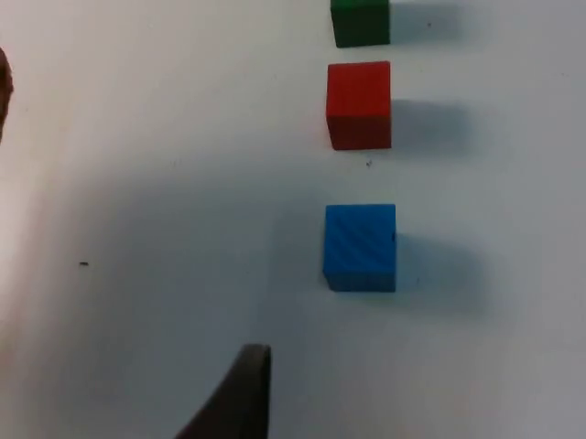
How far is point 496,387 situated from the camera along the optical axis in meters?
0.373

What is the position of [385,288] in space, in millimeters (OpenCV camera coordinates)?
(68, 38, 402)

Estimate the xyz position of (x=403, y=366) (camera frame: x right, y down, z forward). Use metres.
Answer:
(0.077, 0.091, 0.390)

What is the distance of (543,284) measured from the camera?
1.297ft

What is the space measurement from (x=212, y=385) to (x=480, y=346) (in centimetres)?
19.1

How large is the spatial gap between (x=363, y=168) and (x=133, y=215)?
0.200 metres

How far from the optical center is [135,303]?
446 millimetres

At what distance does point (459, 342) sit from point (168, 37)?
0.401m

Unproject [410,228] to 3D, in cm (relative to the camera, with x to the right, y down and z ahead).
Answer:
(9.2, -0.6, 43.1)

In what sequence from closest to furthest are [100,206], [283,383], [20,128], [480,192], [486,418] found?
[486,418], [283,383], [480,192], [100,206], [20,128]

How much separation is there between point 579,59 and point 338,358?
1.046 ft

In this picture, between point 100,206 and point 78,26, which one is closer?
point 100,206

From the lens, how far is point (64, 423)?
1.371ft

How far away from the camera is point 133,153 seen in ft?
1.667

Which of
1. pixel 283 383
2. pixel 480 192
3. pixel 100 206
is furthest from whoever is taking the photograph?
pixel 100 206

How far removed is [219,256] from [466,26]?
11.79 inches

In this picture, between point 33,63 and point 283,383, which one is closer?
point 283,383

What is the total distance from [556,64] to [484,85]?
0.060 metres

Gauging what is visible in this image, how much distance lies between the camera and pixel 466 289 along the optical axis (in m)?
0.404

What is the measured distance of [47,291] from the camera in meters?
0.465

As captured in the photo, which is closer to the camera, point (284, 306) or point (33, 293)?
point (284, 306)

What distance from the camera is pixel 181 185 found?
1.591 feet

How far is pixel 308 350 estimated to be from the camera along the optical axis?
0.406 m
